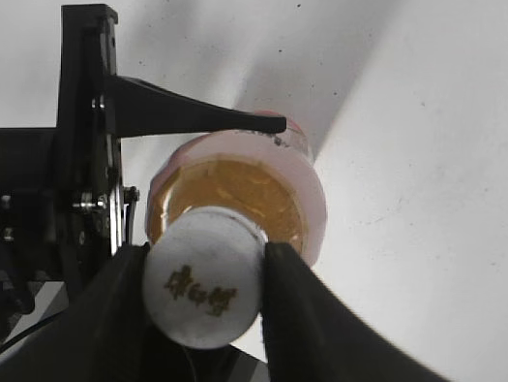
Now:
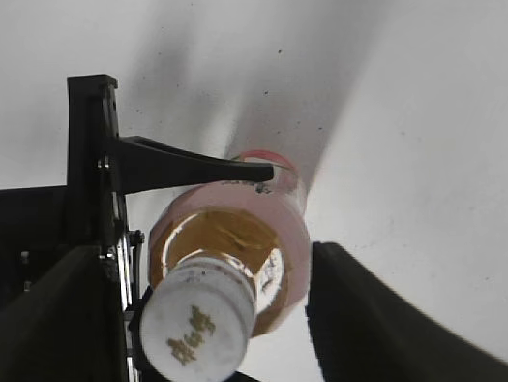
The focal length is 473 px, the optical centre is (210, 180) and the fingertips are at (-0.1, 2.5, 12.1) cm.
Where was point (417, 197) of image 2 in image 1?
[431, 173]
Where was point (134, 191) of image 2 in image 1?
[130, 135]
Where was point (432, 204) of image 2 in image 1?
[445, 181]
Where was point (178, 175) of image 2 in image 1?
[182, 121]
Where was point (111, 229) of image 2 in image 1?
[104, 178]
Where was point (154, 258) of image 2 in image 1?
[154, 208]
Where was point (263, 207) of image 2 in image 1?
[281, 161]
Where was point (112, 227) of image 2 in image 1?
[105, 177]
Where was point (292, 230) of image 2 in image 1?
[310, 188]
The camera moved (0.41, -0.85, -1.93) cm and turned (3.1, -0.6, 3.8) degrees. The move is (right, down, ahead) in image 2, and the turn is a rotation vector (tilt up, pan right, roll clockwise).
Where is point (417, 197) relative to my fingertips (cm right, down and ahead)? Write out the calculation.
In image 1: (431, 173)
Lens distortion: small
With the camera's turn undone = (431, 173) rotated by (-3.1, 0.6, -3.8) degrees = (437, 184)
Parallax in x = 437 − 417 = 20 px
Pixels from centre = 437 − 210 = 227 px
Depth = (focal length × move right − pixels from centre × move ahead) / parallax = (473 × 0.41 − 227 × (-1.93)) / 20 = (193.93 − (-438.11)) / 20 = 632.04 / 20 = 31.6 cm
Right of the camera = (x − centre x) × depth / focal length = (417 − 210) × 31.6 / 473 = 13.8 cm
Down from the camera = (y − centre y) × depth / focal length = (197 − 180) × 31.6 / 473 = 1.1 cm
From the fingertips = (right, down, depth) − fingertips = (13.8, 1.1, 31.6) − (-0.1, 2.5, 12.1) = (13.9, -1.4, 19.5) cm
Between the fingers? no
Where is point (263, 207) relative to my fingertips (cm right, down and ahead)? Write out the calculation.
In image 1: (281, 161)
Lens distortion: small
With the camera's turn undone = (281, 161) rotated by (-3.1, 0.6, -3.8) degrees = (285, 182)
Parallax in y = 182 − 207 = -25 px
Pixels from centre = 182 − 180 = 2 px
Depth = (focal length × move down − pixels from centre × move ahead) / parallax = (473 × (-0.85) − 2 × (-1.93)) / (-25) = (-402.05 − (-3.86)) / (-25) = -398.19 / (-25) = 15.9 cm
Right of the camera = (x − centre x) × depth / focal length = (263 − 210) × 15.9 / 473 = 1.8 cm
Down from the camera = (y − centre y) × depth / focal length = (207 − 180) × 15.9 / 473 = 0.9 cm
From the fingertips = (right, down, depth) − fingertips = (1.8, 0.9, 15.9) − (-0.1, 2.5, 12.1) = (1.9, -1.6, 3.8) cm
Between the fingers? no
